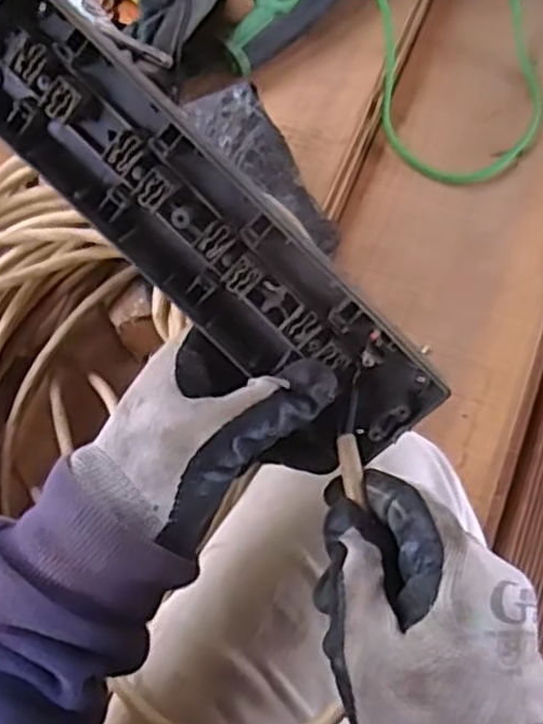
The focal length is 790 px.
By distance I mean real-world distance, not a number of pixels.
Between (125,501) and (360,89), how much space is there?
53.7 cm

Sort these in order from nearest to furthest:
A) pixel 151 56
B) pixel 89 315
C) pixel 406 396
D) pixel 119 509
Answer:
pixel 119 509, pixel 406 396, pixel 89 315, pixel 151 56

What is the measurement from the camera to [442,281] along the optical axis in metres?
0.686

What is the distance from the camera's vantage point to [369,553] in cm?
31.8

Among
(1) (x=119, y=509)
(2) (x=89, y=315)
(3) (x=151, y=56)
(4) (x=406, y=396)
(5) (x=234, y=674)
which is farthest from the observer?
(3) (x=151, y=56)

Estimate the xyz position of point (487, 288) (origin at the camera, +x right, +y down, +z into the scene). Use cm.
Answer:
(18.5, -6.3, 68.1)

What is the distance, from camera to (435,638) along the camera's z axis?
0.933 ft

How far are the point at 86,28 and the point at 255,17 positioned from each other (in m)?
0.436

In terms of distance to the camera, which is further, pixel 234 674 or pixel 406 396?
pixel 234 674

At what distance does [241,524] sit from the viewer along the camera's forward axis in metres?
0.449

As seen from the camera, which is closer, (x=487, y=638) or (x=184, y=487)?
(x=487, y=638)

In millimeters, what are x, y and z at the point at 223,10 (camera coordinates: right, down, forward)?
(-45, -331, 749)

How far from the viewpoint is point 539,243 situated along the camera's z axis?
2.283 feet

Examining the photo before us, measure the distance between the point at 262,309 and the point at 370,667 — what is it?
0.501 feet

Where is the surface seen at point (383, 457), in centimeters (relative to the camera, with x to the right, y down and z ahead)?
(6.2, 5.3, 43.6)

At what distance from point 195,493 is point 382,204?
0.461 metres

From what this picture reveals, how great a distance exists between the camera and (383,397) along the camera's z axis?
35.5 centimetres

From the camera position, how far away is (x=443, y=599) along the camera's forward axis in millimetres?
291

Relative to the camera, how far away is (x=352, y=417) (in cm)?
34.8

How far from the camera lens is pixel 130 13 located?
2.239 feet

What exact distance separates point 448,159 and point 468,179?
0.027 meters

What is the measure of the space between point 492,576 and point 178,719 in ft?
0.645

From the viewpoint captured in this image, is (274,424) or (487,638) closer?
(487,638)
